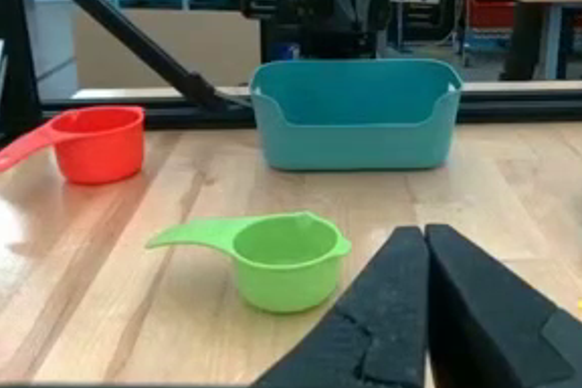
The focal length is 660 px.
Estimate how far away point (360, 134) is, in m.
0.578
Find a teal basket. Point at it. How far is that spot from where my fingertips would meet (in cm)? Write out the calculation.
Where the fingertips would meet: at (417, 250), depth ≈ 10.9 cm
Teal basket: at (326, 128), depth ≈ 57.5 cm
Ahead = object depth − fingertip depth = 57.5 − 10.9 = 46.6 cm
Right of the fingertips ≈ -3.4 cm
Down from the fingertips ≈ -2.8 cm
Total distance = √(ahead² + right² + down²) = √(46.6² + (-3.4)² + (-2.8)²) = 46.8 cm
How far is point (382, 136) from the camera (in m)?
0.581
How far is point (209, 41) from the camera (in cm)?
211.2
